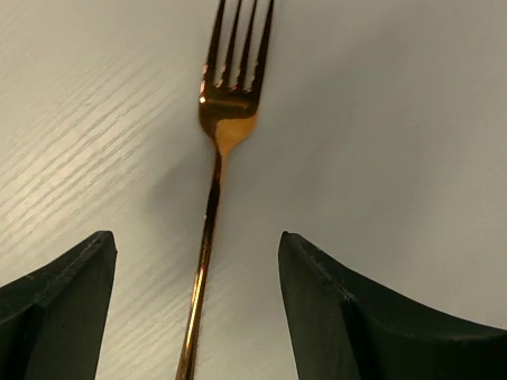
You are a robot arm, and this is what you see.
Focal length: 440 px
**In 3D, how far are the fingertips from the fork at (x=227, y=105)?
1) 3.1 cm 2) 5.7 cm**
2

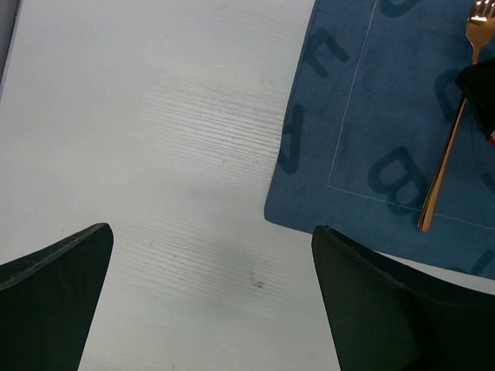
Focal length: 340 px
**In 3D, how far are the fingertips from the fork at (x=489, y=5)?
1) 15.8 cm 2) 28.3 cm**
2

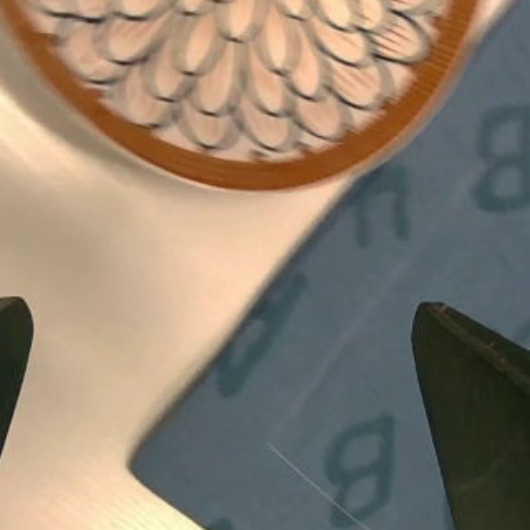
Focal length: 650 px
**In 3D, how far are the fingertips from the flower-patterned plate at (x=249, y=0)?
1) 20.6 cm 2) 7.3 cm 3) 10.3 cm 4) 14.6 cm**
4

